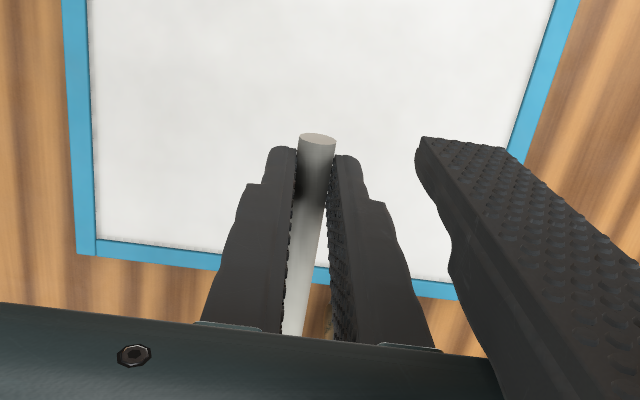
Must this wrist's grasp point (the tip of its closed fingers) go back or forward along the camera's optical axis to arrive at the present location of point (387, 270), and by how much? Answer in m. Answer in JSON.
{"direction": "back", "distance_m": 0.086}

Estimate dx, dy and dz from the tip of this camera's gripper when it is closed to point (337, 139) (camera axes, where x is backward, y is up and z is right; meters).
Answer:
(-0.194, 0.041, 0.018)

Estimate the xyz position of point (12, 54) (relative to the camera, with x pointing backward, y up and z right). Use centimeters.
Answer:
(-37.9, 11.5, -24.3)

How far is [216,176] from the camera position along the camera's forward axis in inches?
16.32

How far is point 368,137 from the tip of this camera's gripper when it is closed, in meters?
0.20

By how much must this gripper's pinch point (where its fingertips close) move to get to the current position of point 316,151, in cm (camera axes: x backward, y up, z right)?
(1.4, 1.0, 0.2)

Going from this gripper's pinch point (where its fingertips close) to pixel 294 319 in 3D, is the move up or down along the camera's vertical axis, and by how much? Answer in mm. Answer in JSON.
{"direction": "down", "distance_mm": 67}

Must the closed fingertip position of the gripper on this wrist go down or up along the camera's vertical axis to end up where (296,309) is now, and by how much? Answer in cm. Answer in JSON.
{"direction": "down", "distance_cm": 6.2}

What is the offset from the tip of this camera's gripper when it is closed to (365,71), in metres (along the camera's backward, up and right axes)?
(-0.171, 0.092, 0.040)

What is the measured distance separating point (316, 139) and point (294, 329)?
93 millimetres

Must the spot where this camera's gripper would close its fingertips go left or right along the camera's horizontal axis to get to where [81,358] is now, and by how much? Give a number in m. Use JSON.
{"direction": "left", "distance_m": 0.030}

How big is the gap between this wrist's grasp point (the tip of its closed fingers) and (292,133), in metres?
0.20

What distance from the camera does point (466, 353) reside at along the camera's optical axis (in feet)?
1.67

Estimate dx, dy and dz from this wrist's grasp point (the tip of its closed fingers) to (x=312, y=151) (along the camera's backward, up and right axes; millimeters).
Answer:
(14, 10, 1)

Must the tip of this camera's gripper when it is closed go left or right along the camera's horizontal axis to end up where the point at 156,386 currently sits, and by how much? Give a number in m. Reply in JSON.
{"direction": "left", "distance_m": 0.019}

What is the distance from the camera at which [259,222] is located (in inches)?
5.33

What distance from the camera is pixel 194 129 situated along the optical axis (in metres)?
0.40

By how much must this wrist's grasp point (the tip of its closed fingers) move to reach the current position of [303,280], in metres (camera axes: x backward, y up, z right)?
(-0.011, -0.047, -0.004)

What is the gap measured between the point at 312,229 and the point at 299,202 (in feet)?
0.05
